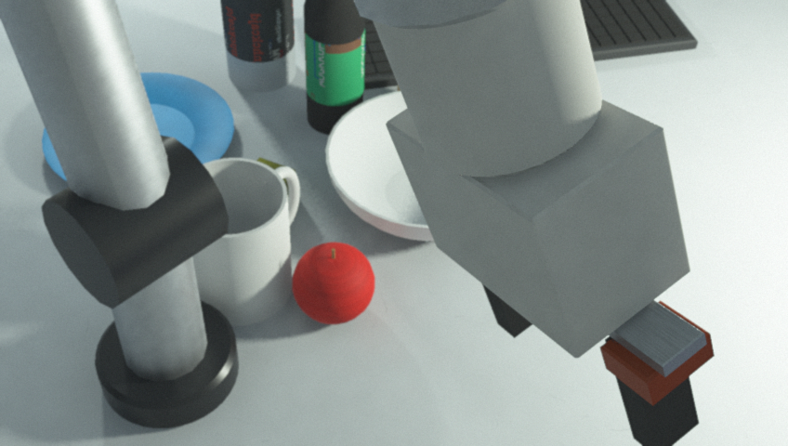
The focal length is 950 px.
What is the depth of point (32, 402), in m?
0.756
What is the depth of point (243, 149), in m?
0.974
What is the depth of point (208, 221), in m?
0.643
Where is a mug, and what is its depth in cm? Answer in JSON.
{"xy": [256, 255], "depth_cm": 76.1}
